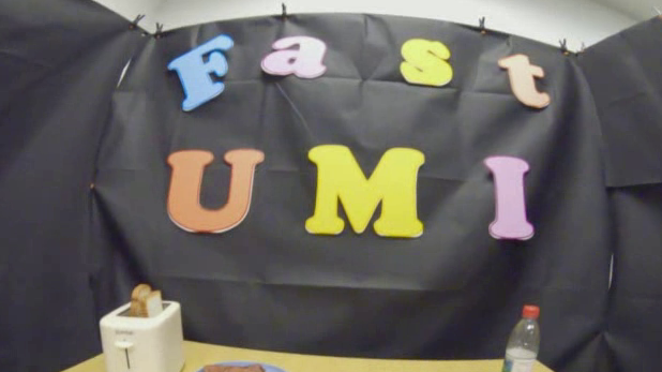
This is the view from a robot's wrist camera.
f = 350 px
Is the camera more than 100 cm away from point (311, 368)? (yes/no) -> No
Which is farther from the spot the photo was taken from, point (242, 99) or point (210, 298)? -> point (242, 99)
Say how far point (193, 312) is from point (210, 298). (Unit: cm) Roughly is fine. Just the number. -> 8
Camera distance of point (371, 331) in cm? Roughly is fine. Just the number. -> 93
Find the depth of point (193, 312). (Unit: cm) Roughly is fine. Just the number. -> 94
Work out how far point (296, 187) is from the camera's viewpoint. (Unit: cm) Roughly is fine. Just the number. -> 107
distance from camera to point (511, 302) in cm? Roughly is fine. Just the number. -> 94
